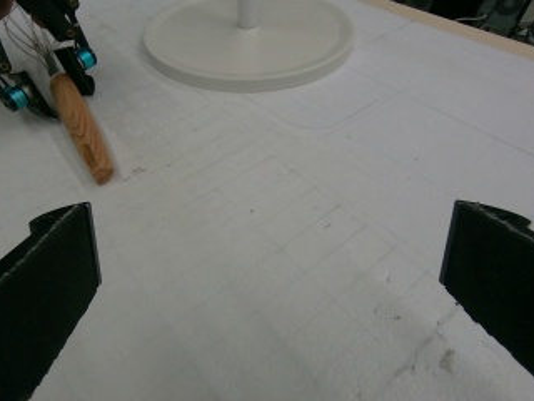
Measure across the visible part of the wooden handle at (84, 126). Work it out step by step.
Actual size ≈ 1.9 cm
Endpoints: (69, 134), (94, 121)
Size in the image = √((94 − 69)² + (134 − 121)²) = 28 px
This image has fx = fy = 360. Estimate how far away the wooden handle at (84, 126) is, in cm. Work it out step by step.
Depth = focal length × actual size ÷ size in the image = 360 × 1.9 ÷ 28 = 24.4 cm
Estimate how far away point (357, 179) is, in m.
0.230
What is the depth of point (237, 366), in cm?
15.7
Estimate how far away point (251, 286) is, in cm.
18.3
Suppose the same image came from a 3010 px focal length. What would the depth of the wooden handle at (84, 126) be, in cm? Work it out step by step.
Depth = focal length × actual size ÷ size in the image = 3010 × 1.9 ÷ 28 = 204.2 cm
